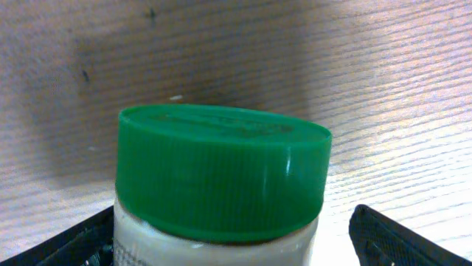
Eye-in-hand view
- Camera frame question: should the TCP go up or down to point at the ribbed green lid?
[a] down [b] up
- [b]
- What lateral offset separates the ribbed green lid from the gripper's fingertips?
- Left: 0.3 cm.
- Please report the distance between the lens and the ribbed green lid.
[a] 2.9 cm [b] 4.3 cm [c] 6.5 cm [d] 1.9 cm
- [c]
